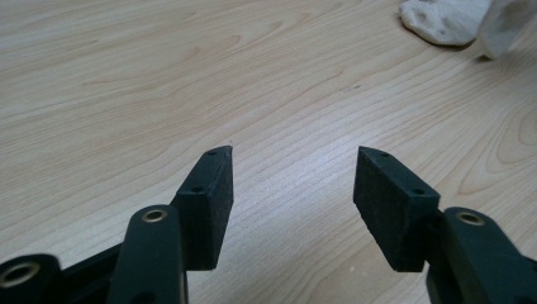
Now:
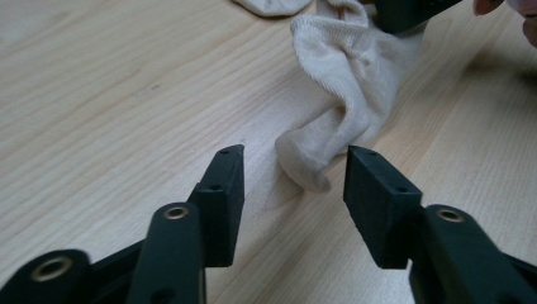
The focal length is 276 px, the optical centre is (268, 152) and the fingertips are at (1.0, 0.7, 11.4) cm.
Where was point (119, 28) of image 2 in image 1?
[320, 38]
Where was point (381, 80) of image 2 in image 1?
out of view
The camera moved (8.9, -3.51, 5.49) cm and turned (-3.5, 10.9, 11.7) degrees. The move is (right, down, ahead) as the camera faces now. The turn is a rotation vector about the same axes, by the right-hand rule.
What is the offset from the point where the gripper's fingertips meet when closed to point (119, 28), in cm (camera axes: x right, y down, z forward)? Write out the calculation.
Same point in image 1: (320, 38)
Lens distortion: small
With the camera's turn undone = (320, 38) rotated by (3.5, -10.9, -11.7) degrees = (242, 16)
Parallax in x = 242 - 119 = 123 px
Pixels from centre = 242 - 268 = -26 px
Depth = (focal length * move right - pixels from centre * move ahead) / parallax = (276 * 8.9 - (-26) * 5.49) / 123 = (2456.4 - (-142.74)) / 123 = 2599.14 / 123 = 21.1 cm
Right of the camera ~ -11.5 cm
Down from the camera ~ -9.6 cm
From the fingertips = (right, down, depth) - fingertips = (-11.5, -9.6, 21.1) - (1.0, 0.7, 11.4) = (-12.5, -10.3, 9.7) cm
Between the fingers? no
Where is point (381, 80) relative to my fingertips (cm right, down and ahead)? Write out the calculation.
Same point in image 1: out of view, so can't triangulate
Estimated depth ~ 14.3 cm
Right of the camera = (x - centre x) * depth / focal length = (381 - 268) * 14.3 / 276 = 5.9 cm
Down from the camera = (y - centre y) * depth / focal length = (80 - 152) * 14.3 / 276 = -3.7 cm
From the fingertips = (right, down, depth) - fingertips = (5.9, -3.7, 14.3) - (1.0, 0.7, 11.4) = (4.9, -4.4, 2.9) cm
Between the fingers? no
